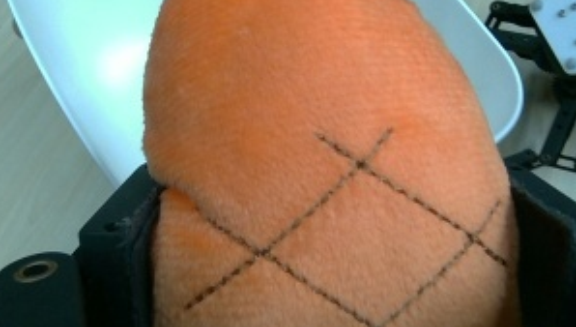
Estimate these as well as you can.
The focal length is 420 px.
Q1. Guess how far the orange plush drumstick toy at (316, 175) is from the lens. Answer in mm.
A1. 59 millimeters.

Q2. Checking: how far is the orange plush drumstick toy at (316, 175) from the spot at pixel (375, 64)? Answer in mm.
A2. 18 millimeters.

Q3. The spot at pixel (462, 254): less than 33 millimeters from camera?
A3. No.

